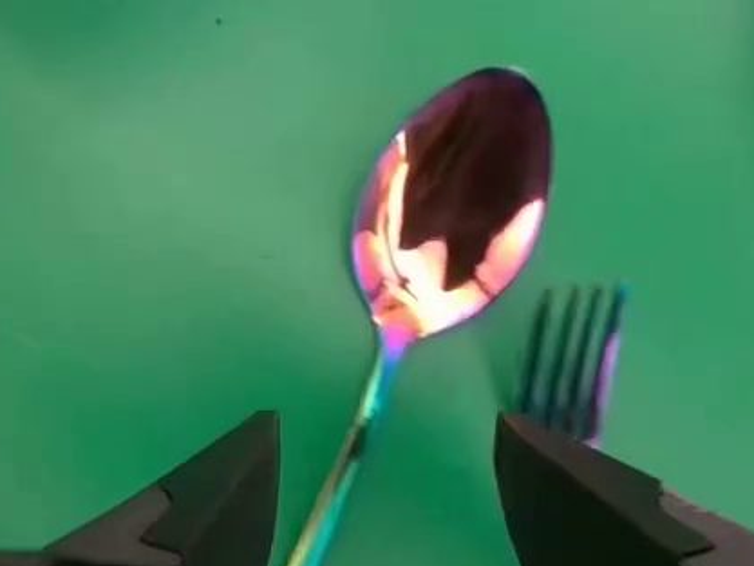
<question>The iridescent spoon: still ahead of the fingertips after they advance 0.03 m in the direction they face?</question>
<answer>Yes</answer>
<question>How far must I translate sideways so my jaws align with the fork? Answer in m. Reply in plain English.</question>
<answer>It's 0.049 m right.</answer>
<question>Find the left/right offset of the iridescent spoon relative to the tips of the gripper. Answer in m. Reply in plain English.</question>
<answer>It's 0.017 m right.</answer>
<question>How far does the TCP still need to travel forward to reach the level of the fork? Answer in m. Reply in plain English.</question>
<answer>I'd say 0.039 m.</answer>
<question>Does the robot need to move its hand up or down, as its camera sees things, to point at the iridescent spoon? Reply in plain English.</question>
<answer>Up, in the image.</answer>
